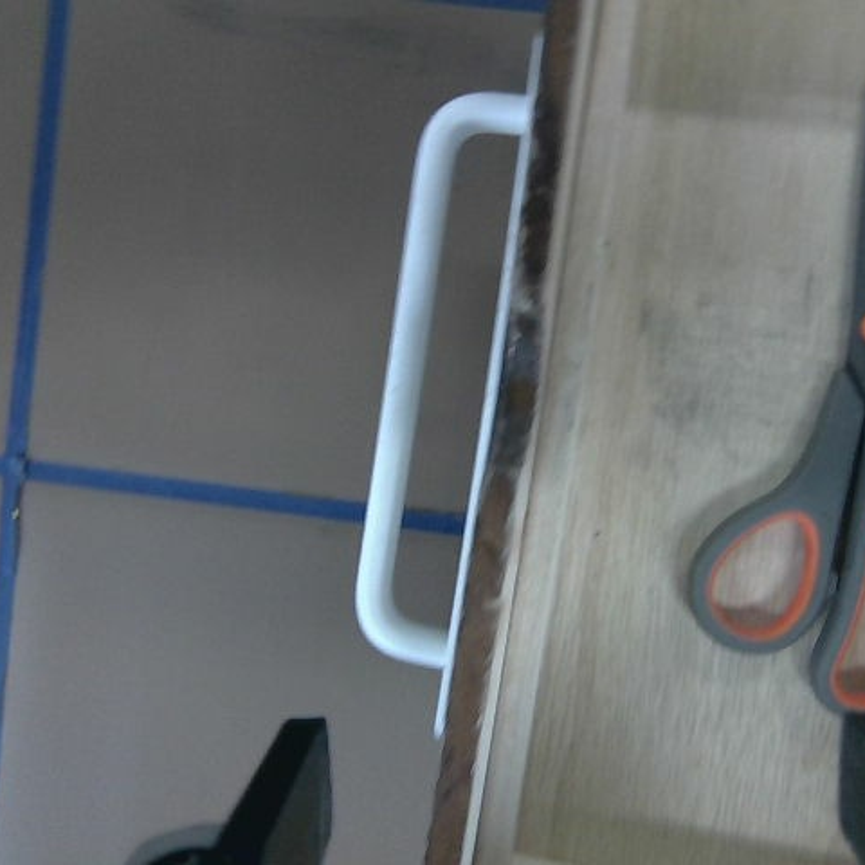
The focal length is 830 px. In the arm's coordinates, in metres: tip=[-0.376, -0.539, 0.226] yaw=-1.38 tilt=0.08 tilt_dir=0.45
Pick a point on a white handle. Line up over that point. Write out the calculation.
White handle: at (471, 116)
Going straight down, the gripper lands at: (560, 600)
Offset right in the picture ≈ -0.025 m
Offset up in the picture ≈ 0.148 m
Picture right, in the arm's axes = (cos(yaw), sin(yaw)) = (cos(-1.38), sin(-1.38)) = (0.190, -0.982)
Picture up, in the arm's axes = (-sin(yaw), cos(yaw)) = (0.982, 0.190)
Move = offset right × picture right + offset up × picture up = -0.025 × (0.190, -0.982) + 0.148 × (0.982, 0.190) = (0.141, 0.053) m
Target = tip + move = (-0.376, -0.539) + (0.141, 0.053) = (-0.235, -0.486) m
Length of the move = √(0.141² + 0.053²) = 0.151 m
Lined up to begin with (within 0.02 m)? 0.151 ≥ 0.02, so no
